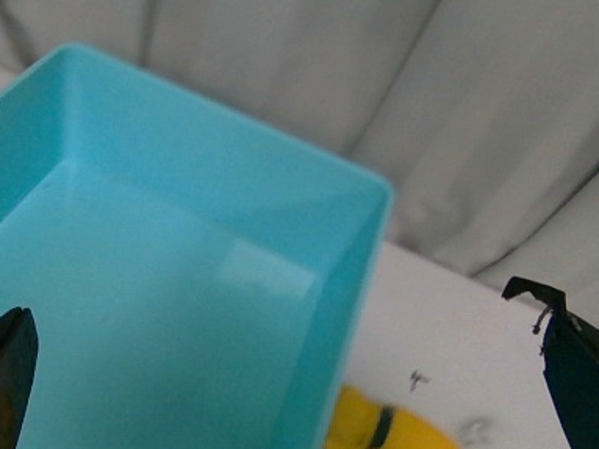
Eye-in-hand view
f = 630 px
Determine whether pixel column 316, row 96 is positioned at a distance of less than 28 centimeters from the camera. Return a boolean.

false

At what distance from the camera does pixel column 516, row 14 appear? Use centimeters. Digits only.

33.5

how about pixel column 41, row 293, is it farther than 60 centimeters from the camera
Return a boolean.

false

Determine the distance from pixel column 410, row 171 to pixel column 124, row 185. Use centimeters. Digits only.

20.9

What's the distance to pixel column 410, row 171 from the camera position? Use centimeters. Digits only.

44.0

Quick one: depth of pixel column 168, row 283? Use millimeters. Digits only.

420

